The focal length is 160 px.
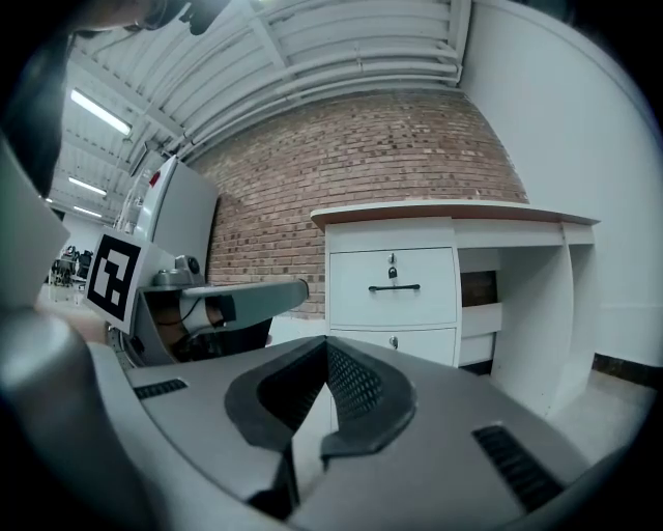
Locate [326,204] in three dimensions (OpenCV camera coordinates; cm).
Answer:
(-1.8, -38.9, 103.0)

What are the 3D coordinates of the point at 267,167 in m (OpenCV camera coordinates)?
(-0.559, -0.858, 1.244)

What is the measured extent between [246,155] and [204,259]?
1173 mm

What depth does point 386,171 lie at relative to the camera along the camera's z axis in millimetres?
951

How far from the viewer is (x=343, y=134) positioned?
1092 mm

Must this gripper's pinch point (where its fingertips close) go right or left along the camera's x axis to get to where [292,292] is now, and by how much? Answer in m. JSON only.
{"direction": "left", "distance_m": 0.026}

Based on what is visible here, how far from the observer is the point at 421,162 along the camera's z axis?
896 millimetres

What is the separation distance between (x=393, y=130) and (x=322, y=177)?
28.21 inches

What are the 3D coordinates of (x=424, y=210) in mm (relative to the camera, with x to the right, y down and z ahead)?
(213, -117, 311)

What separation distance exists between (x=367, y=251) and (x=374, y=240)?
0.033 metres

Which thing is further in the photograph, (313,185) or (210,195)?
(210,195)

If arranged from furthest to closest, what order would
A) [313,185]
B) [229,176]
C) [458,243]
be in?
[229,176] → [313,185] → [458,243]

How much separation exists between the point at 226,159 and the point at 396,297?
2.235 meters

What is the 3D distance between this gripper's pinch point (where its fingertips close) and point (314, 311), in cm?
88.3

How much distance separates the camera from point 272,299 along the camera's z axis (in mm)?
122

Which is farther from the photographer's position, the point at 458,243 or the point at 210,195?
the point at 210,195

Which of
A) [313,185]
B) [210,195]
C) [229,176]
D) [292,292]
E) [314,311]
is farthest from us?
[229,176]

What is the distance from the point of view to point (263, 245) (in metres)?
1.122

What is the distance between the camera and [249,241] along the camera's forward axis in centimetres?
117.0

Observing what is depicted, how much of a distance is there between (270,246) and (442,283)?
1.061m

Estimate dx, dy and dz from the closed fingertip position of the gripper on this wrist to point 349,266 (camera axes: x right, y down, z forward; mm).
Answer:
(56, -43, 272)

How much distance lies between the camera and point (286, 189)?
114.3cm

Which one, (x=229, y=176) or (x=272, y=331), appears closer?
(x=272, y=331)

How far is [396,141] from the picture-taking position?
96.4cm

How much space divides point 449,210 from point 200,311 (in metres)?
0.450

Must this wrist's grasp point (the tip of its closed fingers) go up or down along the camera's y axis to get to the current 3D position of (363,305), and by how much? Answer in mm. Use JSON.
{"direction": "down", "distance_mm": 49}

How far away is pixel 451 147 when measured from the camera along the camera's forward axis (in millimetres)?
845
